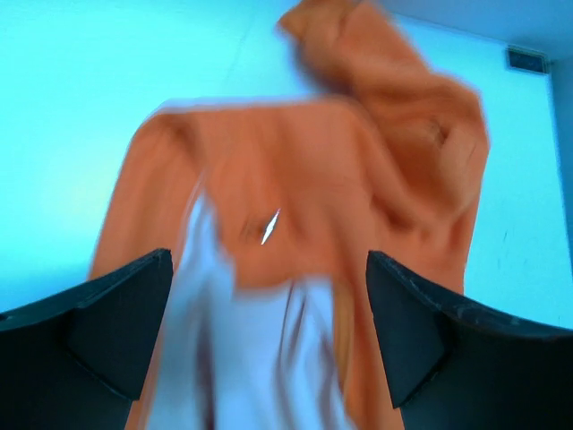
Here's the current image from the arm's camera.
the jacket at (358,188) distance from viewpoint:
31.5 cm
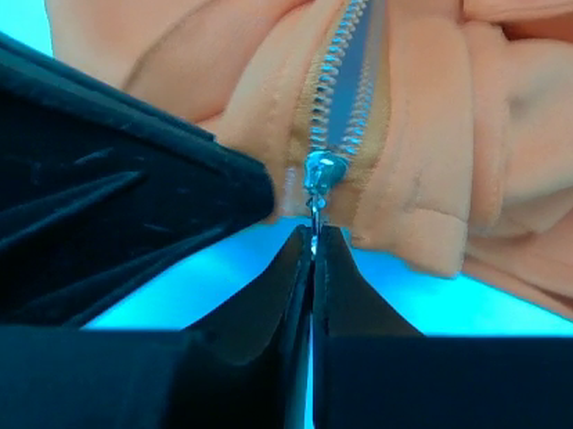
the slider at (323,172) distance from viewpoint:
13.6 cm
